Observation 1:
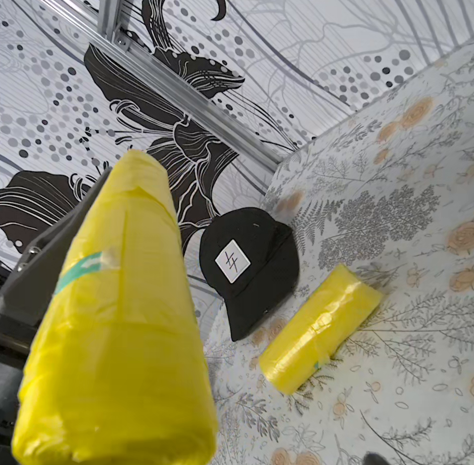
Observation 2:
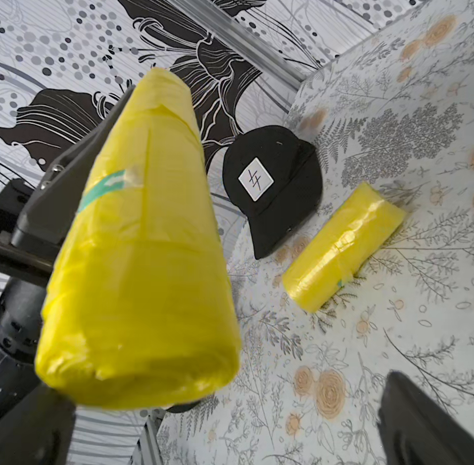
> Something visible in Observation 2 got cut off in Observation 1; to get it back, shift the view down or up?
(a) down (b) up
a
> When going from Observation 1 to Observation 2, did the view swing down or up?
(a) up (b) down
b
